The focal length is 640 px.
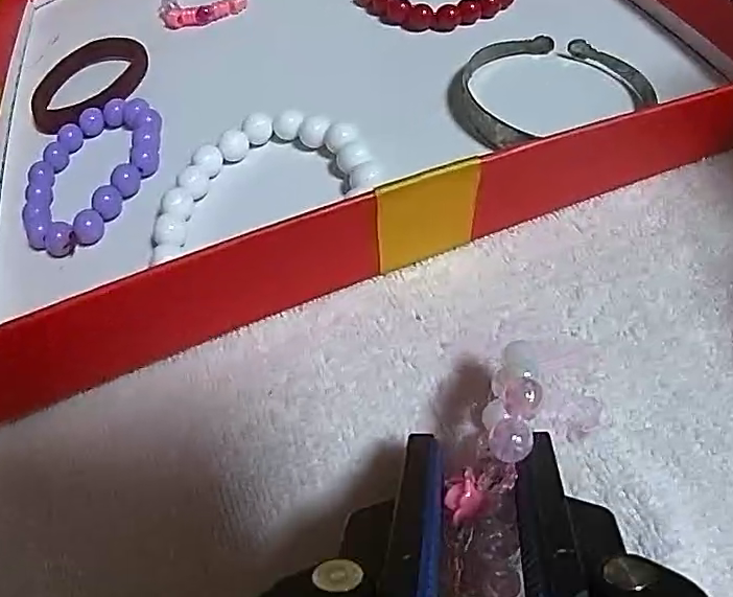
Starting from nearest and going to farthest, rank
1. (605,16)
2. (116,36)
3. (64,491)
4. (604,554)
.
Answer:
(604,554) < (64,491) < (605,16) < (116,36)

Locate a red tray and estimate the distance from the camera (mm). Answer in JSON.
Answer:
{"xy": [427, 228], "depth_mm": 151}

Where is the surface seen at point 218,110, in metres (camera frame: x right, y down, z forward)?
(-0.051, -0.062, 0.204)

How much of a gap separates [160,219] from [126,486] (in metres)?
0.074

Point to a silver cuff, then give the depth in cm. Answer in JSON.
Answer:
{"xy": [552, 90], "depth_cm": 19.2}

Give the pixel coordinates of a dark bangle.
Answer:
(90,78)

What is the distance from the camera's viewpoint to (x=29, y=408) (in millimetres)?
147

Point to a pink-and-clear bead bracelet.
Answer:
[509,406]

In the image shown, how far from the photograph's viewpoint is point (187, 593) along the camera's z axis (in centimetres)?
12.0

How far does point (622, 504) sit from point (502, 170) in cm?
7.9

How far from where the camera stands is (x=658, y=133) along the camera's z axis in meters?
0.154

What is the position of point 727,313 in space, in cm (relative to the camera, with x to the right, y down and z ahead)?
(9.0, 0.4, 14.2)

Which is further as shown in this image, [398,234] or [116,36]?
[116,36]

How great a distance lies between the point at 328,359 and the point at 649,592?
0.093m

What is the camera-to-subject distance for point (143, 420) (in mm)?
145

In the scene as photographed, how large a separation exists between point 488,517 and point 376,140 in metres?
0.114

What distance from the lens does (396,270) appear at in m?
0.161

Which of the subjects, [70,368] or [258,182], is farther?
[258,182]

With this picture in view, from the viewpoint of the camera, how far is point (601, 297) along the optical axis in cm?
15.0

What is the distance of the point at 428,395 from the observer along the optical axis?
0.140 metres

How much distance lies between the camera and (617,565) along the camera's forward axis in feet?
0.250
